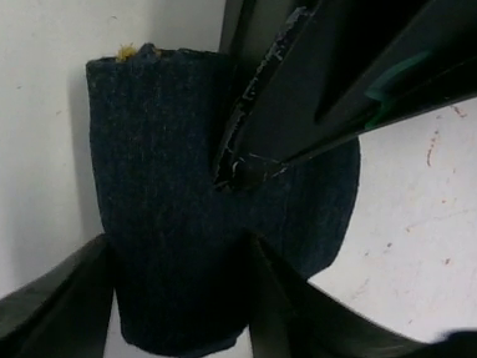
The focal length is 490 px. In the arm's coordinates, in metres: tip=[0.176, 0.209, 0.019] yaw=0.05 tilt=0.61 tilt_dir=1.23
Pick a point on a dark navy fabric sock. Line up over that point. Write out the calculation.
Dark navy fabric sock: pixel (158, 102)
Where the gripper would land: (178, 245)
Offset right in the picture ≈ -0.007 m
Offset up in the picture ≈ 0.045 m
Picture right, in the arm's axes = (cos(yaw), sin(yaw)) = (cos(0.05), sin(0.05)) = (0.999, 0.050)
Picture up, in the arm's axes = (-sin(yaw), cos(yaw)) = (-0.050, 0.999)
Move = offset right * picture right + offset up * picture up = -0.007 * (0.999, 0.050) + 0.045 * (-0.050, 0.999) = (-0.009, 0.045) m
Goal = tip + move = (0.176, 0.209) + (-0.009, 0.045) = (0.167, 0.254) m
Length of the move = sqrt((-0.009)^2 + 0.045^2) = 0.046 m
Lined up already (within 0.02 m)? 0.046 >= 0.02, so no
